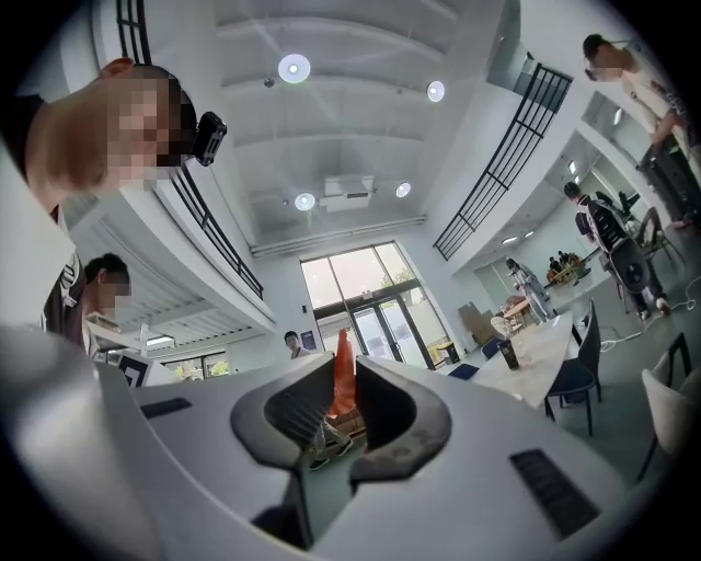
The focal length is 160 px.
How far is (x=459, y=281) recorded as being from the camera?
16.917 feet

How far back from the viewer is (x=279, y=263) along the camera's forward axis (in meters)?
4.747

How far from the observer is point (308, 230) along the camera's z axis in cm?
532.8

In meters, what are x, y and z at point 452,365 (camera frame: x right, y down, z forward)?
(2.708, 2.321, 3.560)

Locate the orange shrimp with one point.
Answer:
(343, 370)

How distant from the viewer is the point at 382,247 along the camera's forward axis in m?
5.899

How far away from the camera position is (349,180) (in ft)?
13.306

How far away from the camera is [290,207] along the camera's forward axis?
487.9 centimetres

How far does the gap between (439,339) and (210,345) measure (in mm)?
6297

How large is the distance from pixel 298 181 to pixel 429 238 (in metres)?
5.051

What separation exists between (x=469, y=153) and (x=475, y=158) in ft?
0.804

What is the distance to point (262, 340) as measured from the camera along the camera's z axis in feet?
11.918

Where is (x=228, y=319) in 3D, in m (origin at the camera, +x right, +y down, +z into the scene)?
(-2.536, 0.913, 2.973)

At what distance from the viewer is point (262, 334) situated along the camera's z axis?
12.106 ft

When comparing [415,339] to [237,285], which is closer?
[237,285]

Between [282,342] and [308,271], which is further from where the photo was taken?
[308,271]

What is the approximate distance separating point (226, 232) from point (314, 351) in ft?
10.716

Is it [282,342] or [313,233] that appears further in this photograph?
[313,233]
